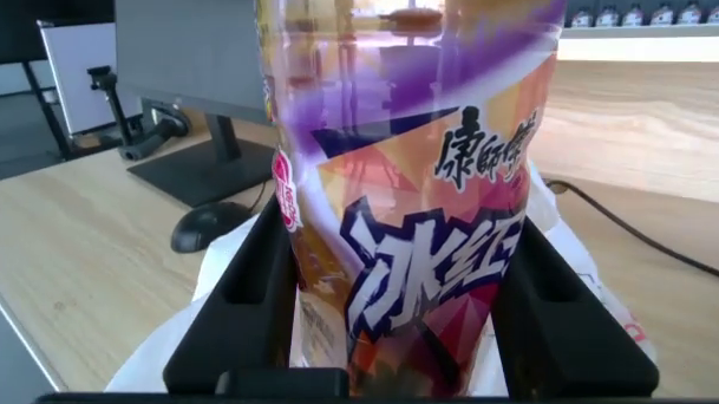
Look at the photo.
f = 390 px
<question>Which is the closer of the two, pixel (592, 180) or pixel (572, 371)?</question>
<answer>pixel (572, 371)</answer>
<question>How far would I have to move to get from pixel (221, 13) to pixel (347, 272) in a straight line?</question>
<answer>44.5 centimetres</answer>
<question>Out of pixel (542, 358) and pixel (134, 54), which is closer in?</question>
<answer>pixel (542, 358)</answer>
